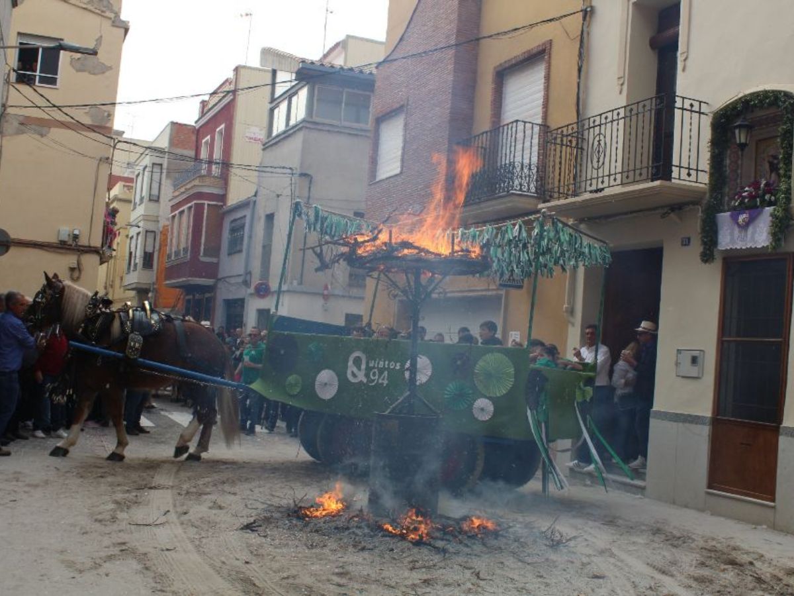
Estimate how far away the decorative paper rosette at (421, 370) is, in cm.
914.1
